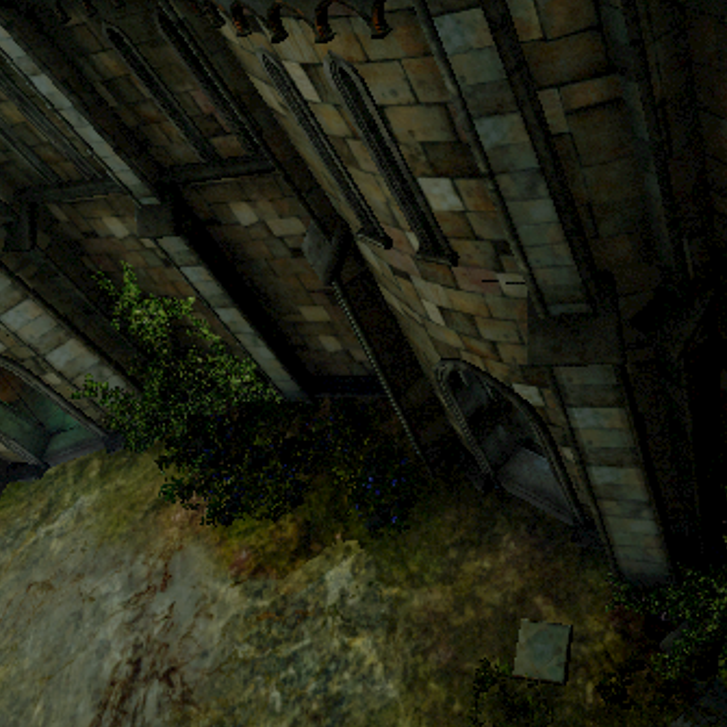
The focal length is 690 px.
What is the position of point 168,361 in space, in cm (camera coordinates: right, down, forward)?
(-424, -19, 1695)

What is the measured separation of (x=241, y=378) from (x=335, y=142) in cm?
1008

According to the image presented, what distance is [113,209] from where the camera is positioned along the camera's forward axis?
539 inches

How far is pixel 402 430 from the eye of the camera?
14309 mm

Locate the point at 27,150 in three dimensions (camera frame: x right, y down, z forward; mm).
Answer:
(-5854, -3906, 13252)

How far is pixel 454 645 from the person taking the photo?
1170 cm

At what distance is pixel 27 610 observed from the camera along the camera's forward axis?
16189mm

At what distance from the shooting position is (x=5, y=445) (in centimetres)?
1807

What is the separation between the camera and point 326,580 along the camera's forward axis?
1324 cm

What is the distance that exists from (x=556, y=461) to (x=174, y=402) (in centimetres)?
1031

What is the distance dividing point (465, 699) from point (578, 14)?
10011 mm

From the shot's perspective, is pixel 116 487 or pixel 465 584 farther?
pixel 116 487

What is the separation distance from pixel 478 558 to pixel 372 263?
5799 mm

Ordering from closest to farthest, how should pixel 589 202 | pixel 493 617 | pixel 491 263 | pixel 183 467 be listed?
pixel 589 202, pixel 491 263, pixel 493 617, pixel 183 467

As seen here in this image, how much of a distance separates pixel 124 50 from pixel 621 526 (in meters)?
9.78

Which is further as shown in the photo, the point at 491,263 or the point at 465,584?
the point at 465,584

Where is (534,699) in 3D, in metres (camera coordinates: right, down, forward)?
(2.60, 4.83, 10.57)

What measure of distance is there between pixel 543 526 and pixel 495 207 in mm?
7761

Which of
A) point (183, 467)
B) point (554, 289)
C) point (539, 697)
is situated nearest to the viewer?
point (554, 289)

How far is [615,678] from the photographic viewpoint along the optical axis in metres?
10.1

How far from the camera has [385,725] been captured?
454 inches

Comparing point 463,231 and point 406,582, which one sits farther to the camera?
point 406,582

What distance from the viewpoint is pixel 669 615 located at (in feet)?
33.0
